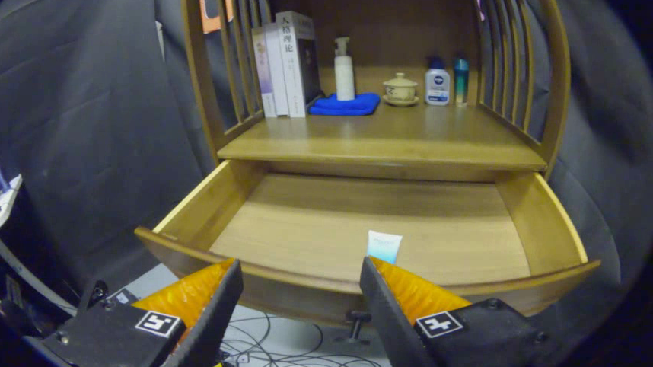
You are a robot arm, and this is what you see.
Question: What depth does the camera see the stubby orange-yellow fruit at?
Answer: I don't see a stubby orange-yellow fruit.

Question: Give a pixel on the saucer, and its distance along the optical axis in inches.
Answer: (400, 103), 20.9 inches

Question: How much depth separates the spot at pixel (458, 157) from the folded blue cloth at (345, 105)?
Answer: 8.1 inches

Question: The white pump bottle or the spot at pixel (260, 218): which one is farther away from the camera?
Answer: the white pump bottle

